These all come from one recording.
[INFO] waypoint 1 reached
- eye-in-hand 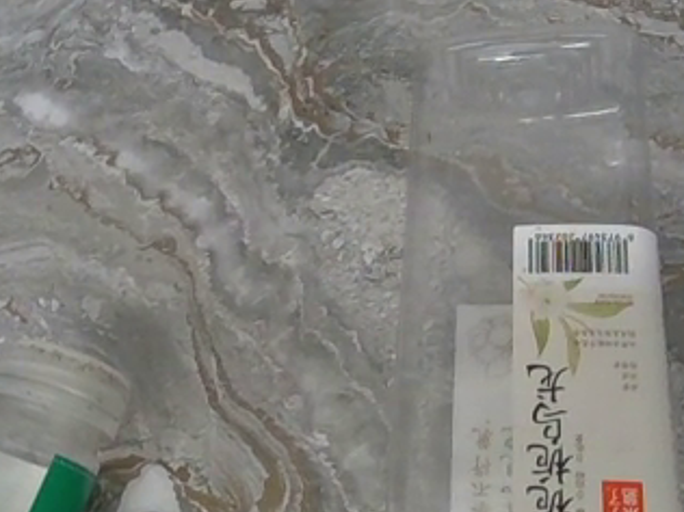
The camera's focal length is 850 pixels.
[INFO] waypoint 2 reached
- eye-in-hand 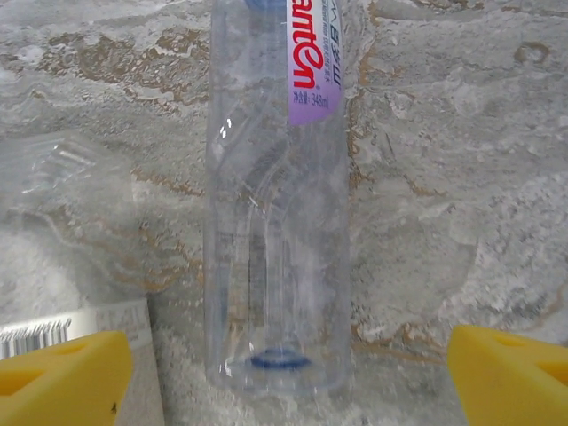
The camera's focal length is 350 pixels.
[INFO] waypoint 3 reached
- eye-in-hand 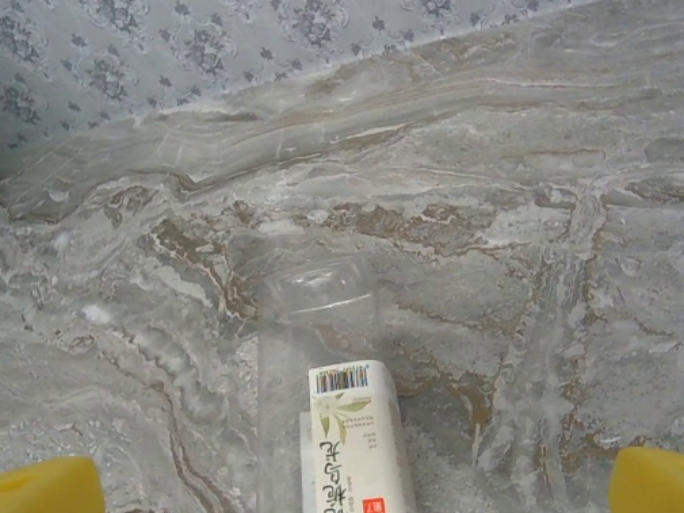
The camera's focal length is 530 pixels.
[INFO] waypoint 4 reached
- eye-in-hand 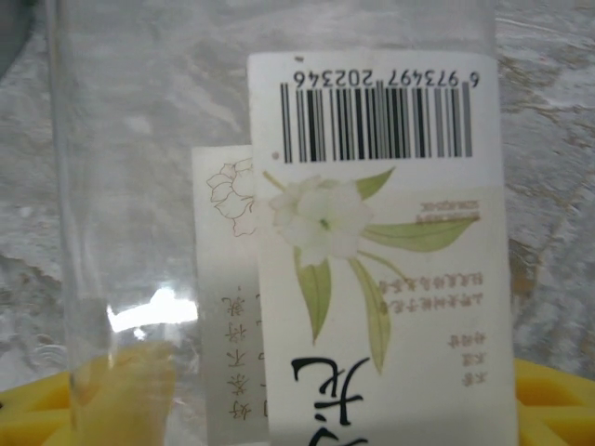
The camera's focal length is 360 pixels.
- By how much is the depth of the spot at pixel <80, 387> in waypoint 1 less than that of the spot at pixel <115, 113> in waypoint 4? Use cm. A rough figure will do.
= 6
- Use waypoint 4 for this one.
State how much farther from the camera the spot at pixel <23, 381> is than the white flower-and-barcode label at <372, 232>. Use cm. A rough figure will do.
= 18
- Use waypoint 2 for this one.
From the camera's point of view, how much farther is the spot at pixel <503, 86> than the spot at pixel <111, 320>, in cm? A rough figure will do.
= 3
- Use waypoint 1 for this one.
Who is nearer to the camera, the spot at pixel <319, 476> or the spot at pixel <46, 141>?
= spot at pixel <319, 476>
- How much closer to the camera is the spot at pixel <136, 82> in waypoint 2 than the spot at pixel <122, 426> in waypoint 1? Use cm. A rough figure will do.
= 9
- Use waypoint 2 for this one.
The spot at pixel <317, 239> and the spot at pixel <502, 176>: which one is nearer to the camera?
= spot at pixel <317, 239>
